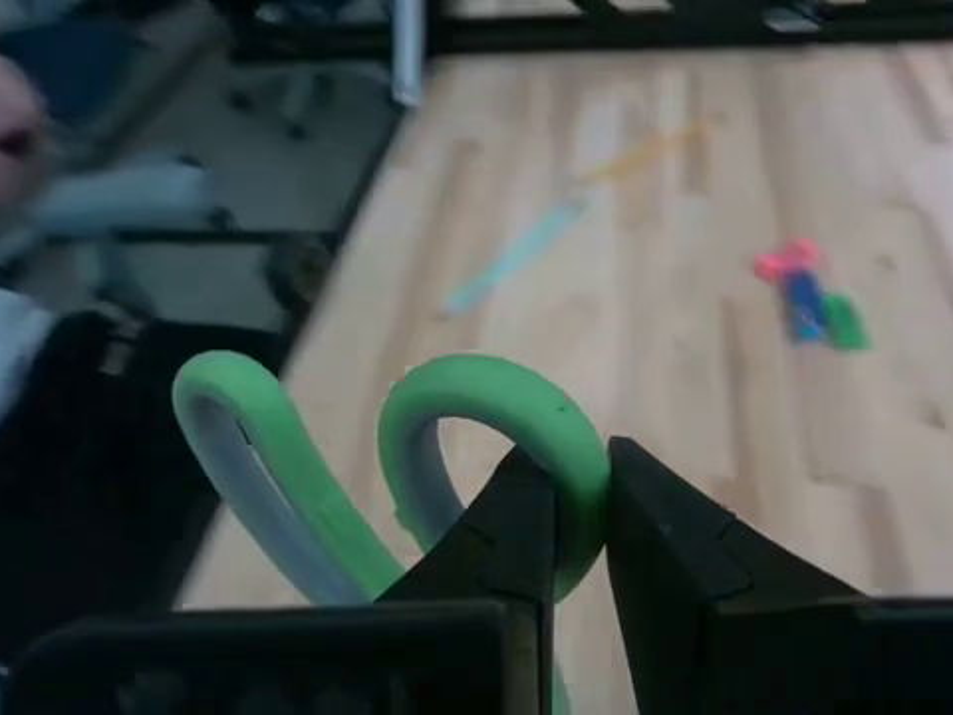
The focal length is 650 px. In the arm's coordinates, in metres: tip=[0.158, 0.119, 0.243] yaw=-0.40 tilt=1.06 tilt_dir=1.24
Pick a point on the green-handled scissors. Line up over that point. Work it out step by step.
Green-handled scissors: pixel (257, 483)
Spot straight below the gripper: (590, 462)
Gap right in the picture ~ -0.065 m
Gap up in the picture ~ 0.005 m (as if seen from straight overhead; perspective puts the point's pixel below the landing spot)
Picture right, in the arm's axes = (cos(yaw), sin(yaw)) = (cos(-0.40), sin(-0.40)) = (0.921, -0.389)
Picture up, in the arm's axes = (-sin(yaw), cos(yaw)) = (0.389, 0.921)
Move = gap right * picture right + gap up * picture up = -0.065 * (0.921, -0.389) + 0.005 * (0.389, 0.921) = (-0.058, 0.030) m
New position = tip + move = (0.158, 0.119) + (-0.058, 0.030) = (0.100, 0.149) m
Distance to move = sqrt((-0.058)**2 + 0.030**2) = 0.065 m
Lined up to begin with (within 0.02 m)? 0.065 >= 0.02, so no
